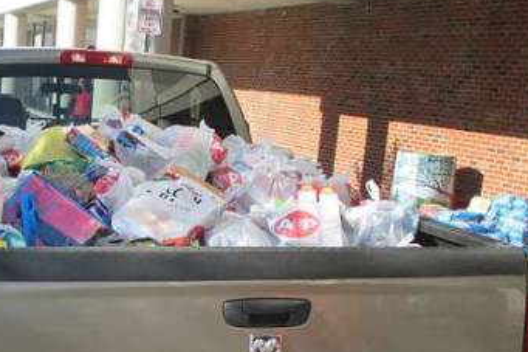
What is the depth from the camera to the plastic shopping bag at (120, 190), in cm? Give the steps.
Edge pixels: (101, 204), (137, 168)
Real size across the line of sight ≈ 19.8 cm
Size in pixels = sqrt((137 - 101)^2 + (204 - 168)^2) = 51 px
Focal length ≈ 940 px
Depth = focal length * real size / size in pixels = 940 * 19.8 / 51 = 364.9 cm
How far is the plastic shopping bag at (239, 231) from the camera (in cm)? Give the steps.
Edge pixels: (204, 239), (273, 240)
Real size across the line of sight ≈ 24.5 cm
Size in pixels = sqrt((273 - 204)^2 + (240 - 239)^2) = 69 px
Depth = focal length * real size / size in pixels = 940 * 24.5 / 69 = 333.8 cm
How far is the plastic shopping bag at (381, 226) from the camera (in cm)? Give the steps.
Edge pixels: (344, 222), (419, 222)
Real size across the line of sight ≈ 28.6 cm
Size in pixels = 419 - 344 = 75 px
Depth = focal length * real size / size in pixels = 940 * 28.6 / 75 = 358.5 cm
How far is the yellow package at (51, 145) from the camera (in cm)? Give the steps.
Edge pixels: (20, 165), (75, 152)
Real size across the line of sight ≈ 24.6 cm
Size in pixels = sqrt((75 - 20)^2 + (165 - 152)^2) = 57 px
Depth = focal length * real size / size in pixels = 940 * 24.6 / 57 = 405.7 cm
